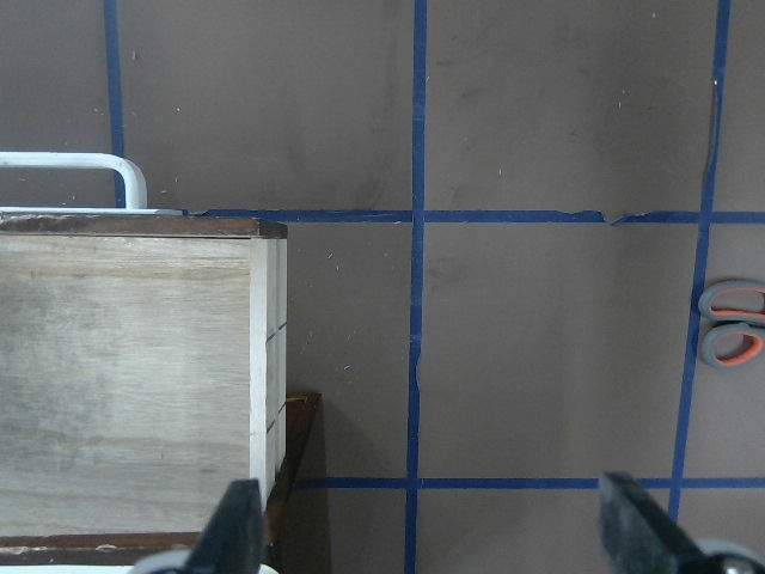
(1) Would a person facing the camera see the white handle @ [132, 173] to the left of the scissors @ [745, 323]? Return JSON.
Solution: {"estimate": "no"}
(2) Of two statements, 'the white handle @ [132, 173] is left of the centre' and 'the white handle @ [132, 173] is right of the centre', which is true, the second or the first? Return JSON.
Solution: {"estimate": "the first"}
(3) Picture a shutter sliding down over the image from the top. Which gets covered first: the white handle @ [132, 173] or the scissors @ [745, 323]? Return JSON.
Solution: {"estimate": "the white handle"}
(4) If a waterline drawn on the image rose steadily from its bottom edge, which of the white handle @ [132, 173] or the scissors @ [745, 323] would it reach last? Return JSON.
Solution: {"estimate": "the white handle"}
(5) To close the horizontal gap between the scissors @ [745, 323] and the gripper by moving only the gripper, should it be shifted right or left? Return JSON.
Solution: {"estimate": "right"}
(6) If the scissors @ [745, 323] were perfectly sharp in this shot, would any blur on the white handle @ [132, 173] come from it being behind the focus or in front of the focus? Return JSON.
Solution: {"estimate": "in front of the focus"}
